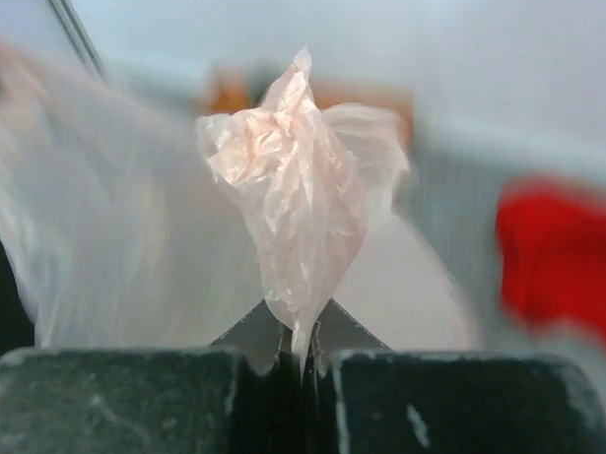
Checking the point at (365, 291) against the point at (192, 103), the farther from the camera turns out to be the point at (192, 103).
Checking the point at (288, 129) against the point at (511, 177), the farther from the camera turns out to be the point at (511, 177).
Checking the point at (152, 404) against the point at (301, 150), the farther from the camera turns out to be the point at (301, 150).
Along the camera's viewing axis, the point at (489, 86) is 59 centimetres out.
